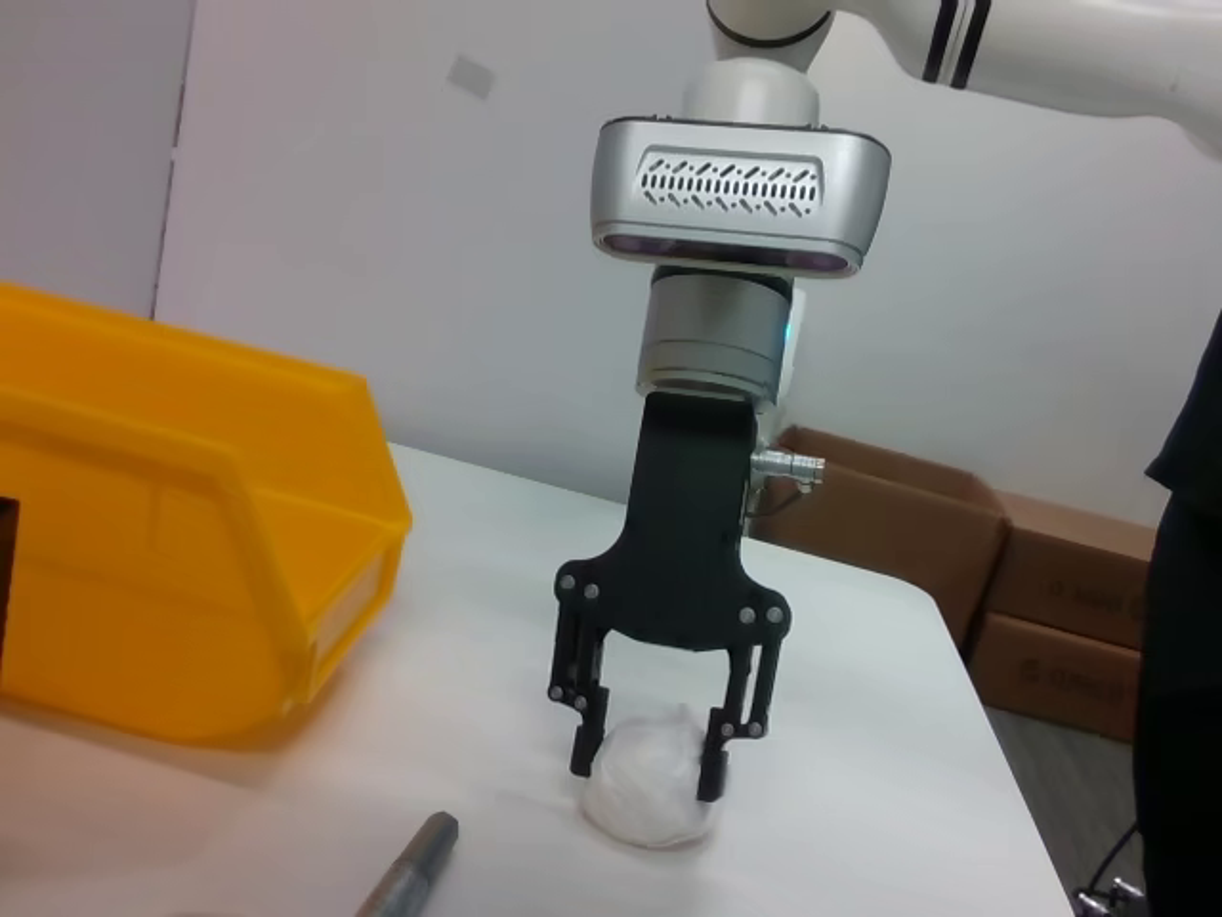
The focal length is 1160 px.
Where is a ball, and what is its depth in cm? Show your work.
Location: (648, 795)
Endpoints: (634, 716), (654, 848)
Span in pixels = sqrt((654 - 634)^2 + (848 - 716)^2) = 134 px
Actual span ≈ 5.0 cm
Distance = focal length * actual span / span in pixels = 1160 * 5.0 / 134 = 43.3 cm
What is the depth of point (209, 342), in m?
0.518
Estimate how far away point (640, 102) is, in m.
0.822
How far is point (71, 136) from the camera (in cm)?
71.9
